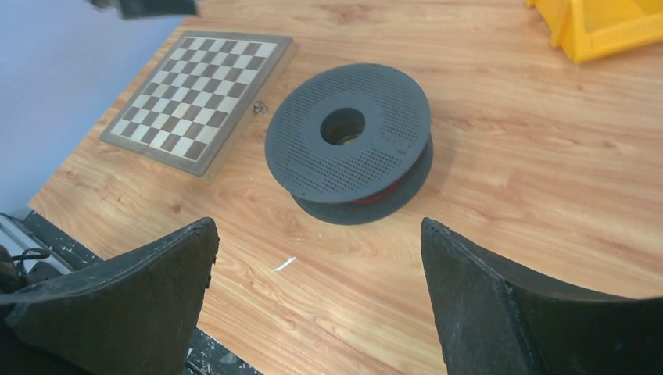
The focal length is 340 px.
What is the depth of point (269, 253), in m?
0.42
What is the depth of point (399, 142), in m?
0.36
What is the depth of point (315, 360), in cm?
34.2
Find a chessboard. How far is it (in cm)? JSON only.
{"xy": [180, 123], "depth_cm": 55.8}
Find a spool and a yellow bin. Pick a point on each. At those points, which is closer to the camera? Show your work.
Spool: pixel (327, 112), depth ≈ 40.8 cm
Yellow bin: pixel (606, 30), depth ≈ 36.8 cm
Compare the depths: 36.8 < 40.8
Answer: yellow bin
